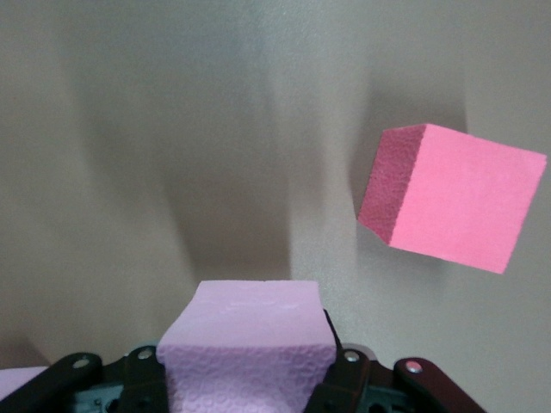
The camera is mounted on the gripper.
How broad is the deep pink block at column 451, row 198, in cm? Approximately 5.8 cm.
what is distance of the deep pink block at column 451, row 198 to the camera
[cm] Approximately 15.3 cm.
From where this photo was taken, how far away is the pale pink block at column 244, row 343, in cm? Maybe 10.9 cm.
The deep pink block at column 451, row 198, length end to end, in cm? That's around 8.1 cm.
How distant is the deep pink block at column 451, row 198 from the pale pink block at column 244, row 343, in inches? My estimate is 4.4 in.
